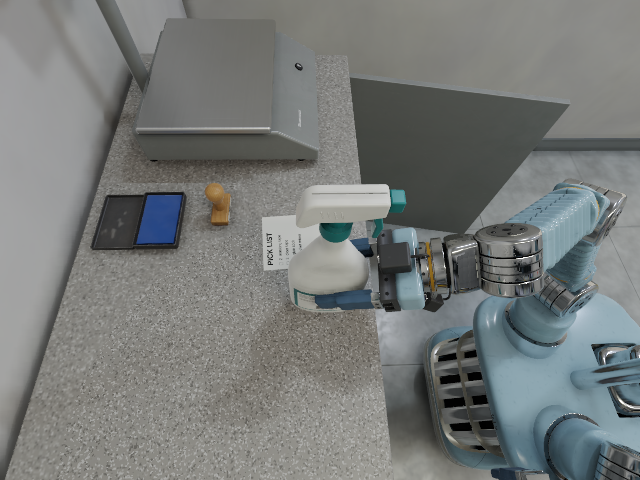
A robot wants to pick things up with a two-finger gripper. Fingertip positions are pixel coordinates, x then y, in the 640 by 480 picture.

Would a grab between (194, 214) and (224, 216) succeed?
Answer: No

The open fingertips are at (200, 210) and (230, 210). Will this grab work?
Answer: No

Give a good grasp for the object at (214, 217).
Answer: [[202, 198], [232, 198]]

